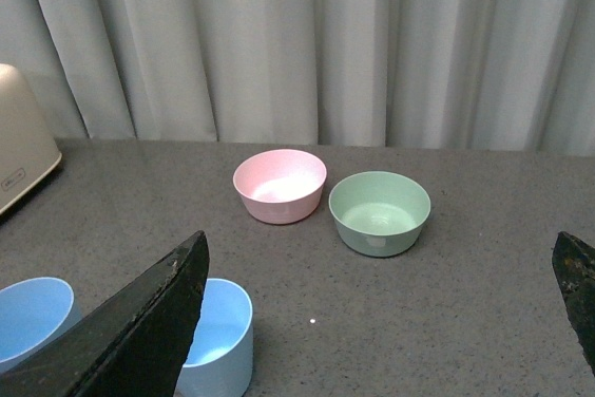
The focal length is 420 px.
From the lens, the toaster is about 57 centimetres away.
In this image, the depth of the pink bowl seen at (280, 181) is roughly 60 centimetres.
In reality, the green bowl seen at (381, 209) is 11 centimetres wide.
